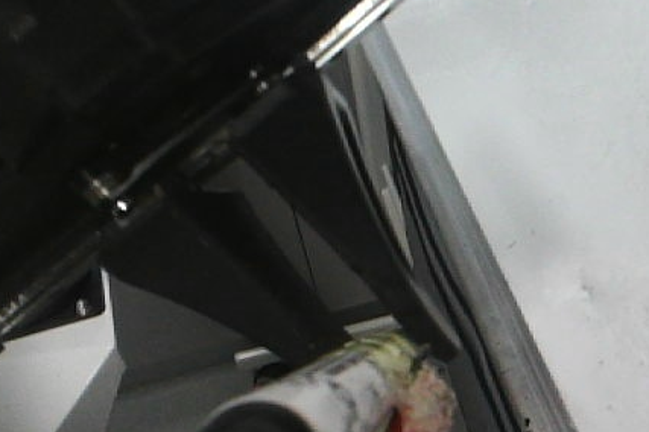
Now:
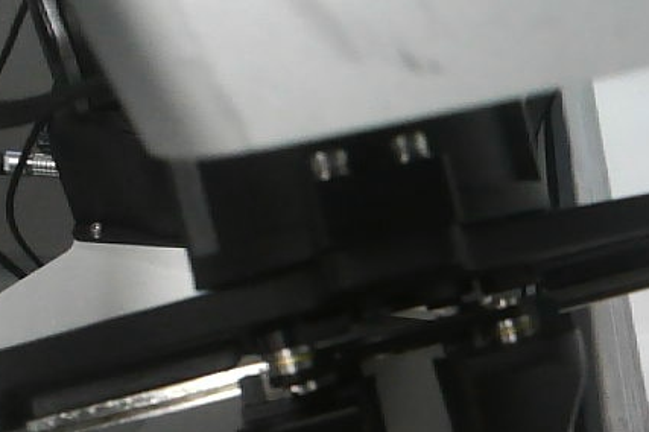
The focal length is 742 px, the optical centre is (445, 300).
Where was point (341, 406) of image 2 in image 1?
moved
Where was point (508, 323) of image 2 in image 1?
moved
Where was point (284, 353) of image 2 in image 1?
moved
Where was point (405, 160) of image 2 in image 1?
moved
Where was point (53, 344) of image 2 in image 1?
moved
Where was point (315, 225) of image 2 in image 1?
moved
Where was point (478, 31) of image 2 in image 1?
out of view
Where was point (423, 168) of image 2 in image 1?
moved
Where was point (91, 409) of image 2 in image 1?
moved
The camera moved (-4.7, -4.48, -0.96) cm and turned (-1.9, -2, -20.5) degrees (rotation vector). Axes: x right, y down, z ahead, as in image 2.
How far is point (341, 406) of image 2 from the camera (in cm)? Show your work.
Match in image 1: it moved, so can't triangulate
Depth by eye ~ 11.6 cm
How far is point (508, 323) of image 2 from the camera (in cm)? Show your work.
Match in image 1: it moved, so can't triangulate
Depth by eye ~ 13.3 cm
